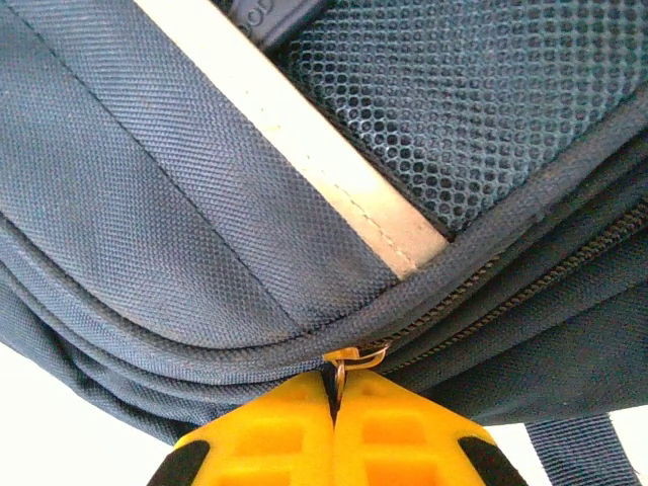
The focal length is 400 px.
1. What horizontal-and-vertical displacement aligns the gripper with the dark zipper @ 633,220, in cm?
6.2 cm right; 4.2 cm up.
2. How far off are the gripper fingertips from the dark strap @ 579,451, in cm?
8.8 cm.
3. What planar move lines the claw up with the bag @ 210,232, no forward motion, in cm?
2.6 cm left; 3.8 cm up.
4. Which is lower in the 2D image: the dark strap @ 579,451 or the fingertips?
The dark strap @ 579,451.
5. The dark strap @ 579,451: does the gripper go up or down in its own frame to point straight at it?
Down.
